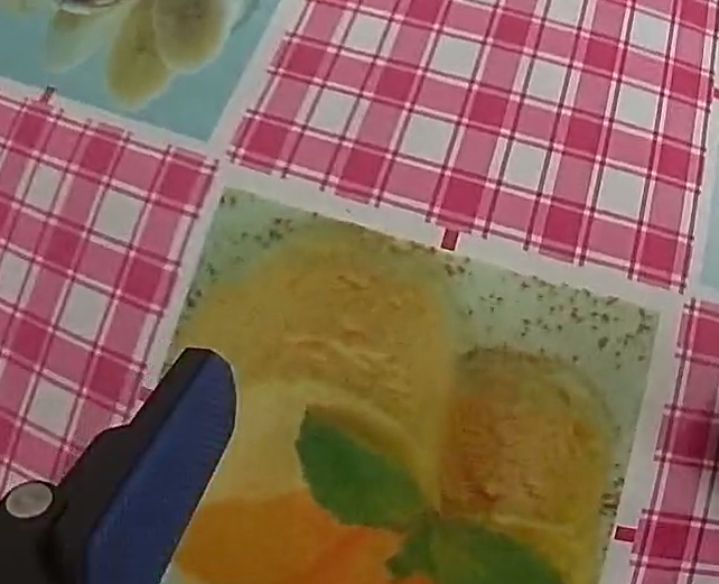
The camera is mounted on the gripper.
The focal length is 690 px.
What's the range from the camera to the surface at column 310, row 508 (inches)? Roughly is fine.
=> ~6 in
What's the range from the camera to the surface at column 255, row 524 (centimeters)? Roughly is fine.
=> ~15 cm
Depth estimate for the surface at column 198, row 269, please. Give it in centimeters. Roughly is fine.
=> ~17 cm
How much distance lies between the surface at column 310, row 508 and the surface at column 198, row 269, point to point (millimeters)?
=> ~63 mm
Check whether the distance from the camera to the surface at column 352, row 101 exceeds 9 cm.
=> yes
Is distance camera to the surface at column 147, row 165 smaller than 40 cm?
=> yes
